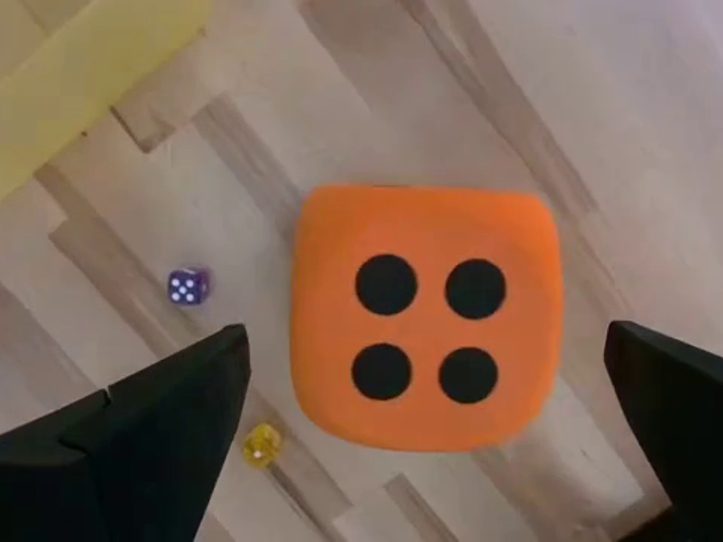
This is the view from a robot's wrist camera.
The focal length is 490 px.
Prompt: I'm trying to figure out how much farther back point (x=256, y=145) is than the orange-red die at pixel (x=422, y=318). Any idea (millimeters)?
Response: 74 millimeters

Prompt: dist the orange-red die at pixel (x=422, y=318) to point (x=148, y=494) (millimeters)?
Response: 83 millimeters

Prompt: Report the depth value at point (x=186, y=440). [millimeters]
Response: 82 millimeters

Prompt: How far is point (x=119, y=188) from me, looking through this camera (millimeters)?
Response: 219 millimeters

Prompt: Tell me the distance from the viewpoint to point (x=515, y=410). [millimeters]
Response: 142 millimeters

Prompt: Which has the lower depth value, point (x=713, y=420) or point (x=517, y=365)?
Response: point (x=713, y=420)

